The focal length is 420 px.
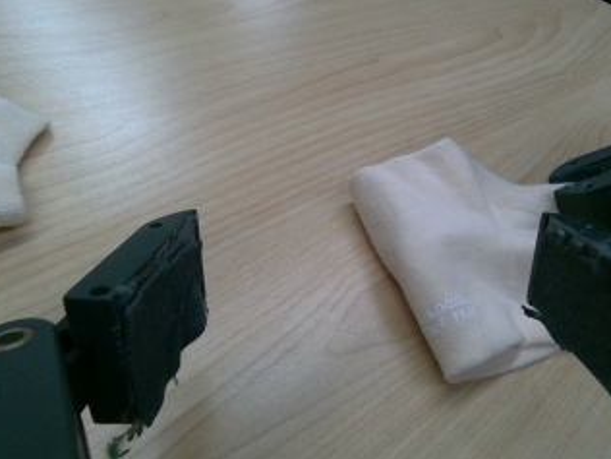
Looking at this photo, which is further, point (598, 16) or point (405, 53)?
point (598, 16)

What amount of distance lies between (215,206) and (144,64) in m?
0.104

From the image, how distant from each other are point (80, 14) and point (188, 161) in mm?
136

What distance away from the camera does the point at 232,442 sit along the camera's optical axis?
10.9 cm

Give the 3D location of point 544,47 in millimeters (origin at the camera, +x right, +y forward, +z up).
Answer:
(185, 315, 141)

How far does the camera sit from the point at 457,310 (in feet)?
0.417

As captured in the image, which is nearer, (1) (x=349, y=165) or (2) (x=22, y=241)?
(2) (x=22, y=241)

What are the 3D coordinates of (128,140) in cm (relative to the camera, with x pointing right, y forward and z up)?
(-7.3, 17.8, 3.7)

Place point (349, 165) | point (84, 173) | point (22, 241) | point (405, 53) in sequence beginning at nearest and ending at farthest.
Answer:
point (22, 241), point (84, 173), point (349, 165), point (405, 53)

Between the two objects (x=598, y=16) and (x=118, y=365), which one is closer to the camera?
(x=118, y=365)

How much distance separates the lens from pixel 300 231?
159 millimetres

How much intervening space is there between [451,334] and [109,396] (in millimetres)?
94

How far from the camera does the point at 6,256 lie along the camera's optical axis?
13.5 centimetres

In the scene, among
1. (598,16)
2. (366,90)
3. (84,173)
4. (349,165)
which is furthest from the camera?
(598,16)

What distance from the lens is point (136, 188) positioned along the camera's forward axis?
161 millimetres

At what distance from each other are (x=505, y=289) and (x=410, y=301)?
3.6 centimetres

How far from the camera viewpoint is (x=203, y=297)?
102mm

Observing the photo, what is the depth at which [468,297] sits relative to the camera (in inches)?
5.17

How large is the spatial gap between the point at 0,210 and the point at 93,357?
9.5cm

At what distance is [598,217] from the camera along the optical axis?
0.488ft

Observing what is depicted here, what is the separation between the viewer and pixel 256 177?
6.88 inches

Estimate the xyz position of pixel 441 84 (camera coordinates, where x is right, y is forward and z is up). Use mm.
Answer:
(83, 250, 88)

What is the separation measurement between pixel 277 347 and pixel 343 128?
11.8 centimetres
